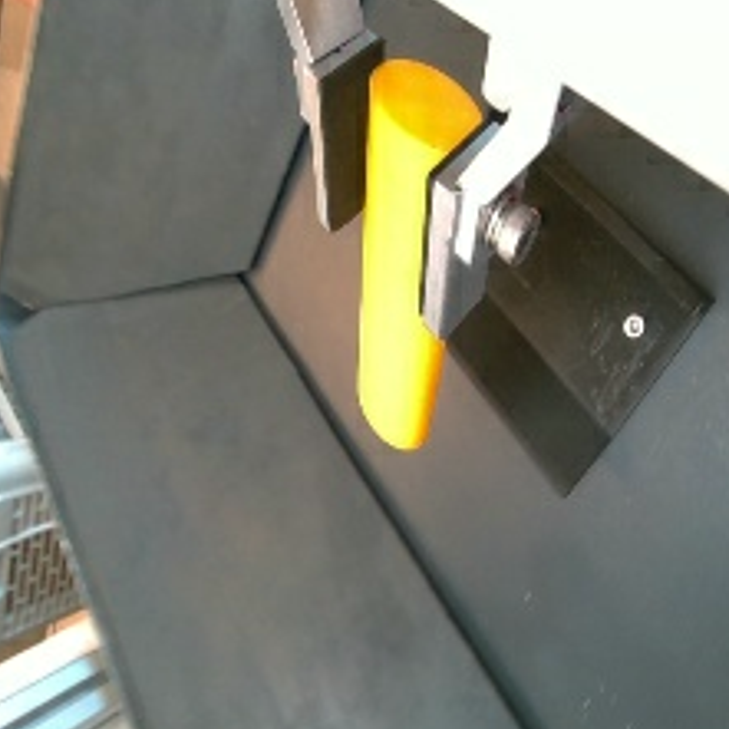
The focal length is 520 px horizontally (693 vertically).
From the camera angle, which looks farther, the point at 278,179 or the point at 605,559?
the point at 278,179

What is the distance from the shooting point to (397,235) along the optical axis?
0.133 meters

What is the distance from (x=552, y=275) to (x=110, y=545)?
355 millimetres

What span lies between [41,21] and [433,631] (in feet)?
1.470

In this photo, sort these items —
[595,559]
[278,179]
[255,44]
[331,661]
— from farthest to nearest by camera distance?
1. [278,179]
2. [255,44]
3. [331,661]
4. [595,559]

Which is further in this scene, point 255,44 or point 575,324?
point 255,44

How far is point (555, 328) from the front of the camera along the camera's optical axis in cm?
30.8

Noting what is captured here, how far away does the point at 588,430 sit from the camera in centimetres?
29.5

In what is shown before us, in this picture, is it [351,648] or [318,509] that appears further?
[318,509]

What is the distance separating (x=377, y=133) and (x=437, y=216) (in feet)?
0.098

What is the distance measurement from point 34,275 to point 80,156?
107mm

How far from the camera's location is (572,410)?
300 millimetres

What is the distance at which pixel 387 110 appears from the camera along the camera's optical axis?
0.394ft

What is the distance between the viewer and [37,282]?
1.576ft

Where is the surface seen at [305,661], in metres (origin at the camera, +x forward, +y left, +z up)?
(0.361, 0.041, -0.155)

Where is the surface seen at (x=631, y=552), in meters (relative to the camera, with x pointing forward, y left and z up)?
(0.297, -0.156, -0.082)

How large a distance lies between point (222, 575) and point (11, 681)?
0.175 meters

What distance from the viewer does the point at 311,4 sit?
11.9cm

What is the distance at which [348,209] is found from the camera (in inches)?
5.87

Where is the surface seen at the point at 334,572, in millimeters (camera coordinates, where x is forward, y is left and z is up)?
(381, 22, -114)

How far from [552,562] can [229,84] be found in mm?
355

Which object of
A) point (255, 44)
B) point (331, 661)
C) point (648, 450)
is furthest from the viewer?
point (255, 44)

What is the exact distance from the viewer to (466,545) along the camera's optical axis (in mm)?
362
